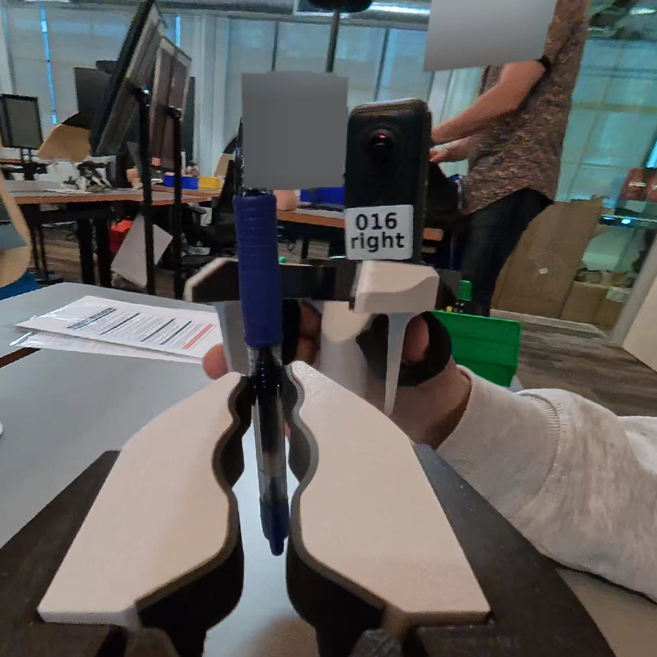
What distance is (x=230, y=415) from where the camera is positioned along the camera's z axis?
0.10m

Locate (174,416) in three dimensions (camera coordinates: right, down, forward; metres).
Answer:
(-0.036, 0.022, 0.098)

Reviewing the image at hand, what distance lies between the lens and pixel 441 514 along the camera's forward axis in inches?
3.04

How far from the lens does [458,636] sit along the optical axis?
5.7cm

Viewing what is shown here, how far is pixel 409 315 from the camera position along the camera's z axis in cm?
16.3

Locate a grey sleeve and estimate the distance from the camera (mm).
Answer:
(629, 495), 290 mm

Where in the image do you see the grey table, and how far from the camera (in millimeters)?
[62,409], 373 millimeters

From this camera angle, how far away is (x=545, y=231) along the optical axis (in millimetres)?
4349

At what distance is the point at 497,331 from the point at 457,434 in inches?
9.42

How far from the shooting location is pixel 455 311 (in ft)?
3.09

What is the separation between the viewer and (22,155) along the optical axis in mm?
3374

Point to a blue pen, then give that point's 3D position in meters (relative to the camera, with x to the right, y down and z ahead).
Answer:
(260, 277), at (-0.019, -0.011, 0.118)

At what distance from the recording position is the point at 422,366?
0.22 meters

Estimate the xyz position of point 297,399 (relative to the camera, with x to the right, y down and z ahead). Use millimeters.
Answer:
(-9, 20, 112)
